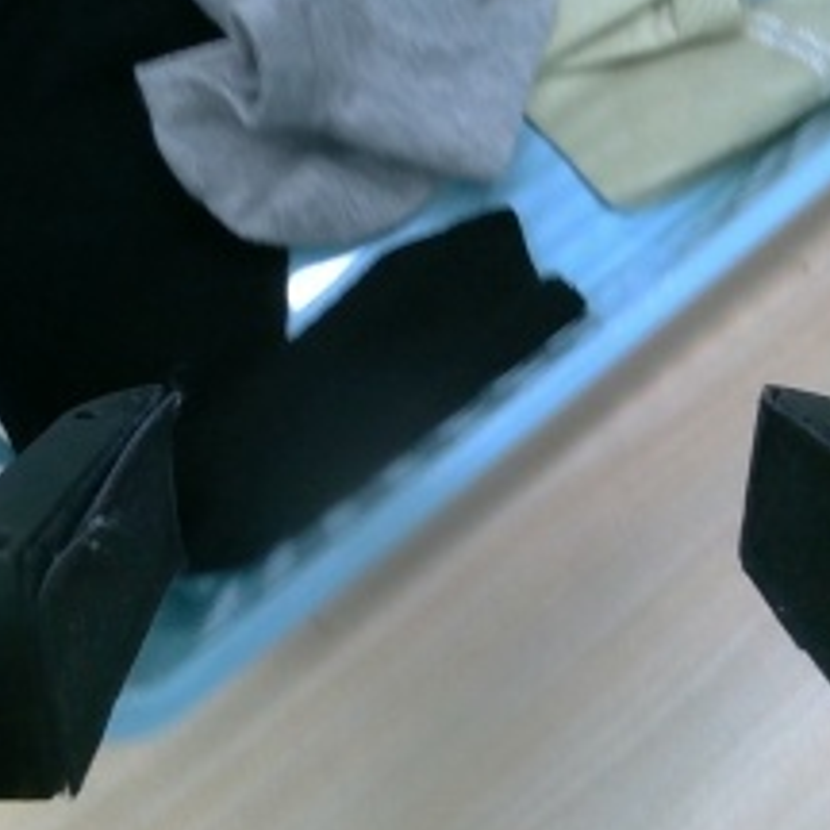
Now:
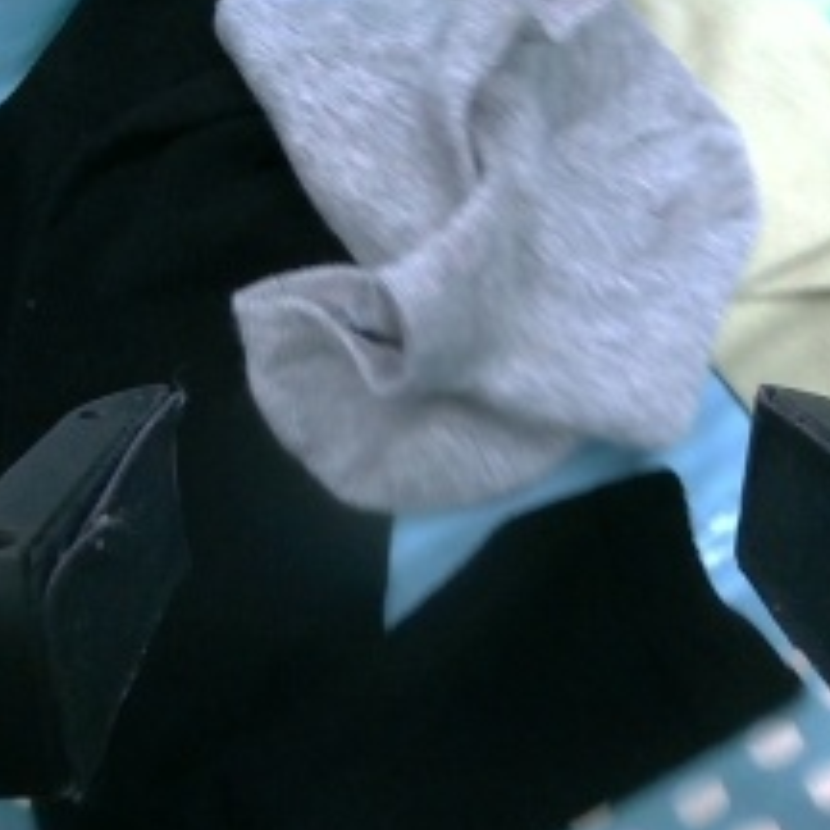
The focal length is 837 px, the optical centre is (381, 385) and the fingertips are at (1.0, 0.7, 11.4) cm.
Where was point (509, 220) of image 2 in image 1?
out of view
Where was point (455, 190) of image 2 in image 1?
out of view
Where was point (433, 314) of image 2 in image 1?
[274, 35]
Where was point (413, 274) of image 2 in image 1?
[255, 3]
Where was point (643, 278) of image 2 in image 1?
[460, 41]
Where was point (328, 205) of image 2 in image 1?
out of view
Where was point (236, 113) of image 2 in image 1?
out of view
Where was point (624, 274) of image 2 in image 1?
[443, 37]
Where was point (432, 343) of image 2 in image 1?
[278, 63]
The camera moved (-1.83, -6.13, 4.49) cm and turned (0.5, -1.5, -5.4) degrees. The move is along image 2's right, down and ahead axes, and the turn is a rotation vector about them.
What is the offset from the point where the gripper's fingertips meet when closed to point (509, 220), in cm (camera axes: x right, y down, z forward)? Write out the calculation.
Same point in image 1: out of view, so can't triangulate
Depth by eye ≈ 15.0 cm
Right of the camera = (x - centre x) × depth / focal length = (509 - 381) × 15.0 / 837 = 2.3 cm
Down from the camera = (y - centre y) × depth / focal length = (220 - 385) × 15.0 / 837 = -3.0 cm
Offset = (right, down, depth) - fingertips = (2.3, -3.0, 15.0) - (1.0, 0.7, 11.4) = (1.3, -3.7, 3.6) cm
Between the fingers? no
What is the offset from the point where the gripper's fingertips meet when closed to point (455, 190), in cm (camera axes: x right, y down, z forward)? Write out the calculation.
Same point in image 1: out of view, so can't triangulate
Depth by eye ≈ 15.0 cm
Right of the camera = (x - centre x) × depth / focal length = (455 - 381) × 15.0 / 837 = 1.3 cm
Down from the camera = (y - centre y) × depth / focal length = (190 - 385) × 15.0 / 837 = -3.5 cm
Offset = (right, down, depth) - fingertips = (1.3, -3.5, 15.0) - (1.0, 0.7, 11.4) = (0.3, -4.2, 3.6) cm
Between the fingers? no
